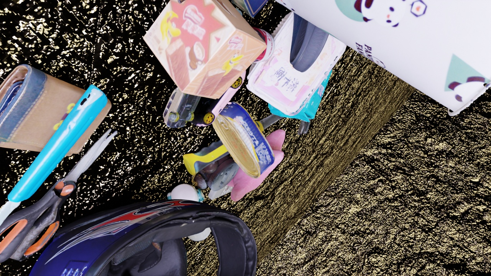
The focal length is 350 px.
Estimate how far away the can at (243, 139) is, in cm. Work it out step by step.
Opposite edges: (223, 109), (265, 170)
True size ≈ 14.0 cm
Size in the image = √((265 − 223)² + (170 − 109)²) = 74 px
Distance from the camera = focal length × true size / size in the image = 350 × 14.0 / 74 = 66.2 cm
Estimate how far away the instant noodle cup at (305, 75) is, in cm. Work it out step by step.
Opposite edges: (318, 28), (268, 103)
True size ≈ 16.4 cm
Size in the image = √((318 − 268)² + (103 − 28)²) = 90 px
Distance from the camera = focal length × true size / size in the image = 350 × 16.4 / 90 = 63.8 cm
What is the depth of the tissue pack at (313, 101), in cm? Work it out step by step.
Opposite edges: (268, 106), (332, 72)
True size ≈ 14.7 cm
Size in the image = √((332 − 268)² + (106 − 72)²) = 72 px
Distance from the camera = focal length × true size / size in the image = 350 × 14.7 / 72 = 71.5 cm
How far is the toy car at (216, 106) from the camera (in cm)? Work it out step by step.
Opposite edges: (245, 71), (200, 126)
True size ≈ 11.3 cm
Size in the image = √((245 − 200)² + (126 − 71)²) = 71 px
Distance from the camera = focal length × true size / size in the image = 350 × 11.3 / 71 = 55.7 cm
